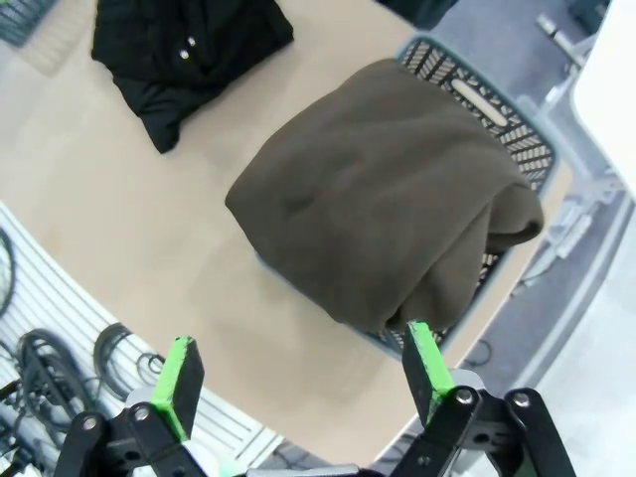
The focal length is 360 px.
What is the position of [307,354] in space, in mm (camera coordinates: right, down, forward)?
(-14, 143, 474)

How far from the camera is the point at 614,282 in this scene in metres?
1.30

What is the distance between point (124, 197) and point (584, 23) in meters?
2.33

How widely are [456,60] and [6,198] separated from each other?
691mm

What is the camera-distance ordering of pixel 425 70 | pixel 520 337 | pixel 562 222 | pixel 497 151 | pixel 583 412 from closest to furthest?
1. pixel 497 151
2. pixel 425 70
3. pixel 583 412
4. pixel 562 222
5. pixel 520 337

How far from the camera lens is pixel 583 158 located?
1354 mm

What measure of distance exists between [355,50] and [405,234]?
34.5 centimetres

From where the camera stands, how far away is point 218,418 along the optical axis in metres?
0.62

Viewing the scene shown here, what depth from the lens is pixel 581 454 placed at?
2.988 feet

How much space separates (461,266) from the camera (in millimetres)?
225

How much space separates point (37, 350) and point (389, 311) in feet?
2.42

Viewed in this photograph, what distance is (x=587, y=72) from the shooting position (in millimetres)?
476

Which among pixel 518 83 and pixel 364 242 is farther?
pixel 518 83

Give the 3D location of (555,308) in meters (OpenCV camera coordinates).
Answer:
(1.089, 0.278, 1.405)

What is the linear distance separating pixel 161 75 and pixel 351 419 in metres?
0.53

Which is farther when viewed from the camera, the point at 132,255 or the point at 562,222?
the point at 562,222

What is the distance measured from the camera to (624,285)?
48.35 inches

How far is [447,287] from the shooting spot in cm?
22.8

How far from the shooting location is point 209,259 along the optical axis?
1.513 feet

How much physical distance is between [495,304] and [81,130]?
0.67m

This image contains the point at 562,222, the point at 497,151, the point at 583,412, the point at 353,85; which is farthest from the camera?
the point at 562,222

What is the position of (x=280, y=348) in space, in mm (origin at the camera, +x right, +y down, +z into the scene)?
(-50, 134, 472)

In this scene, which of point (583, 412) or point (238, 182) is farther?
point (583, 412)
